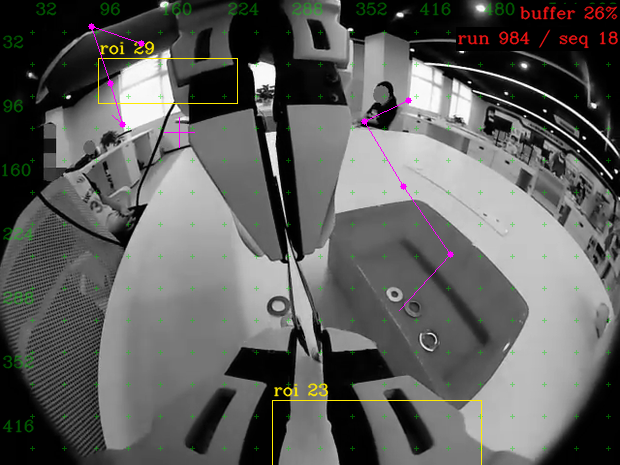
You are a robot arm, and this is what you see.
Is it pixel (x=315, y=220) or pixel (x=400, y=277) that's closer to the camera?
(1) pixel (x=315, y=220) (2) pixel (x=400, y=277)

1

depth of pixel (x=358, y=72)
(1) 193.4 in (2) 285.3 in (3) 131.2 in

3

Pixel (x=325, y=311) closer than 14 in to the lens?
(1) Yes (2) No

1

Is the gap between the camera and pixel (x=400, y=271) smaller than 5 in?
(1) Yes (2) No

2

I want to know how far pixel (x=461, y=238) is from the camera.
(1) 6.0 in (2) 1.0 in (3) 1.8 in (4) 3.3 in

1

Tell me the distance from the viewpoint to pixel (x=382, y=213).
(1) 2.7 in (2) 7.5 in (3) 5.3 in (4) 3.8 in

2

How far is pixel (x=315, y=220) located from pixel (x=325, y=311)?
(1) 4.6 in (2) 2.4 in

1

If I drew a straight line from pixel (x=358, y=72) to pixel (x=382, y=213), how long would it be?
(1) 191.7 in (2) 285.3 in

1

